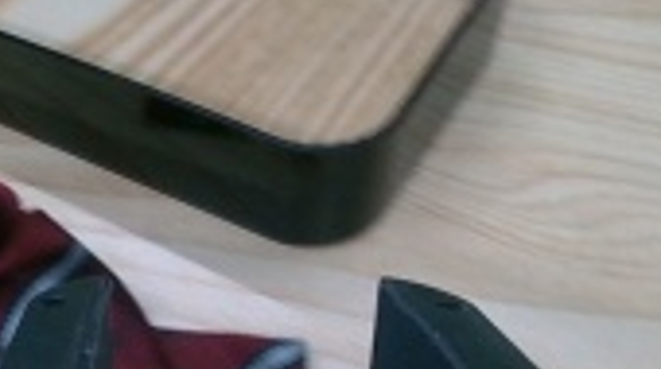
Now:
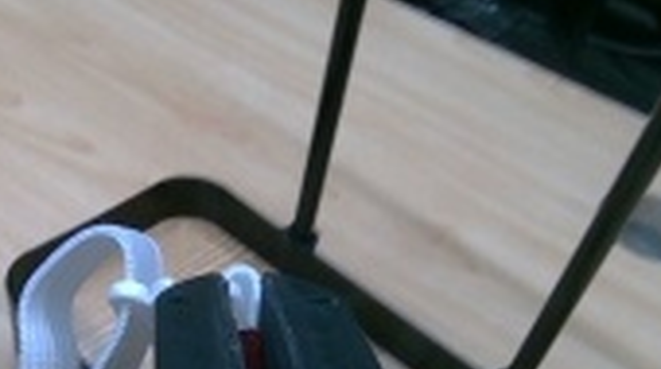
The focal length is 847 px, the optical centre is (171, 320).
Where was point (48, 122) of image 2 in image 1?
out of view
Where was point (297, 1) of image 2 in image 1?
out of view
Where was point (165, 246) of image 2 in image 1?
out of view
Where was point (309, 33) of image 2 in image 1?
out of view
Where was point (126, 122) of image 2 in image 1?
out of view
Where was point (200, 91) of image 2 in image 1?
out of view
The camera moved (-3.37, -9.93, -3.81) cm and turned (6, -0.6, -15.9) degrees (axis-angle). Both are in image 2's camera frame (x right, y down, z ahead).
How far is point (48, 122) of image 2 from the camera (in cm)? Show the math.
Same point in image 1: out of view, so can't triangulate
Depth ≈ 39.4 cm
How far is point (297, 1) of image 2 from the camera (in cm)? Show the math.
Same point in image 1: out of view, so can't triangulate
Depth ≈ 48.9 cm
